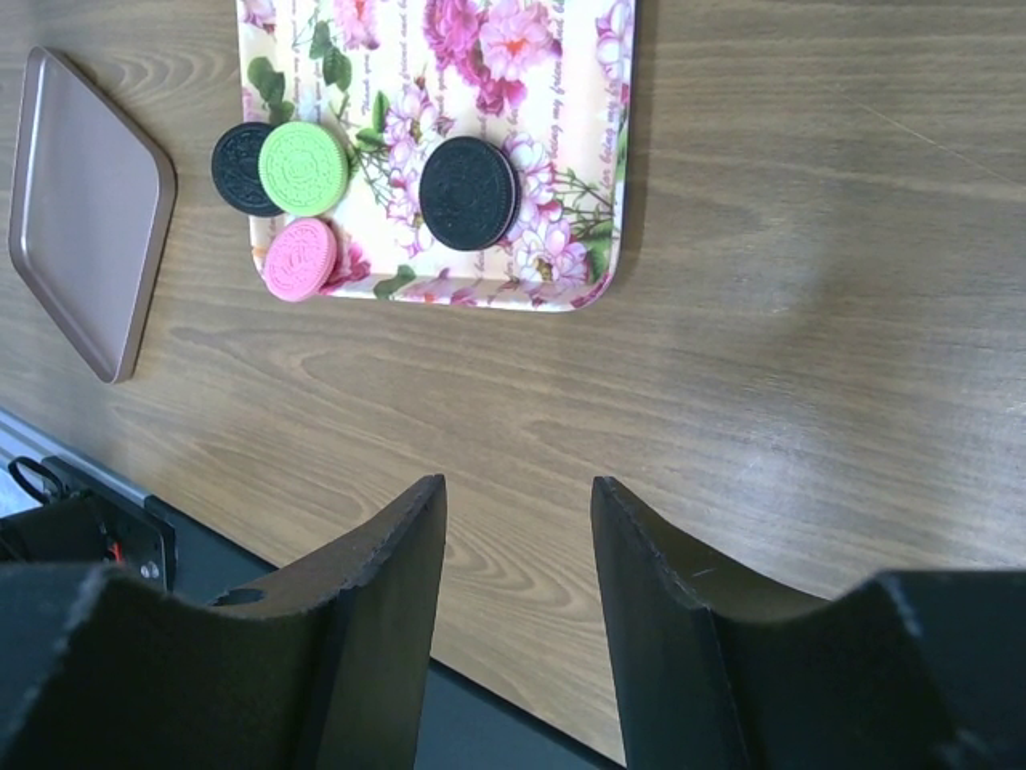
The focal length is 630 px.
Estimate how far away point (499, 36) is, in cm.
25.1
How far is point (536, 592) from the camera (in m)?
0.296
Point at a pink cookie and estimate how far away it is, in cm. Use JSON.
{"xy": [305, 252], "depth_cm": 31.4}
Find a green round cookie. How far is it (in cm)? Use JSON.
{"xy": [305, 167], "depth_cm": 30.2}
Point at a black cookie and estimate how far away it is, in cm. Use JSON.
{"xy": [468, 180], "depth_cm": 25.6}
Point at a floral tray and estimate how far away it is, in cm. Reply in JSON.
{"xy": [529, 76], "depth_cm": 24.7}
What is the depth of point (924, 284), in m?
0.193
